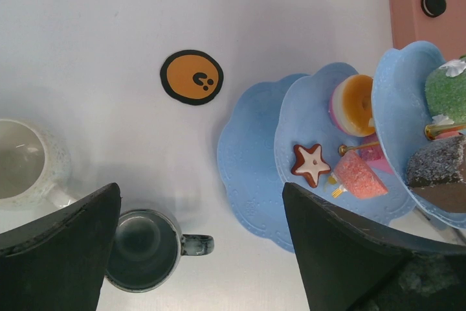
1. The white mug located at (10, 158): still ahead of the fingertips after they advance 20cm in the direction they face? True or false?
false
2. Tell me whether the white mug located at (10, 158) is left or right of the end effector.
Left, that's it.
